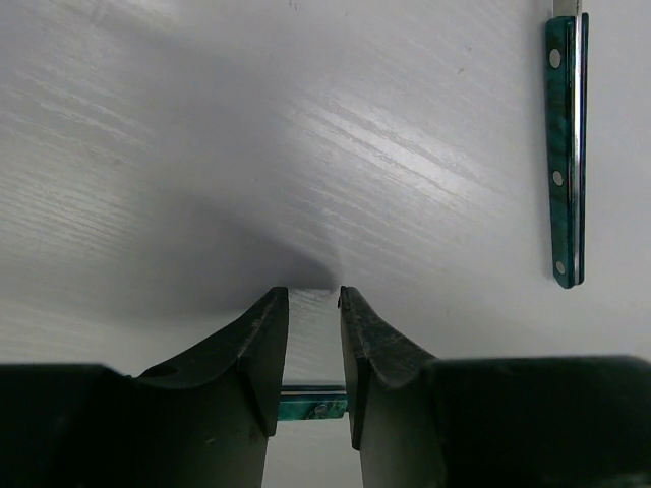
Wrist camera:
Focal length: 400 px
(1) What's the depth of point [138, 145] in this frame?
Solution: The camera is 116 mm from point [138, 145].
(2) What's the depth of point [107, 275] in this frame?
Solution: The camera is 128 mm from point [107, 275].
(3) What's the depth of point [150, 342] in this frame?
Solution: The camera is 142 mm from point [150, 342].
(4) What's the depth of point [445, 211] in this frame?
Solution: The camera is 156 mm from point [445, 211].
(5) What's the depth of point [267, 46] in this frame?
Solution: The camera is 115 mm from point [267, 46].
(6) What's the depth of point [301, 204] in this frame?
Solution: The camera is 138 mm from point [301, 204].
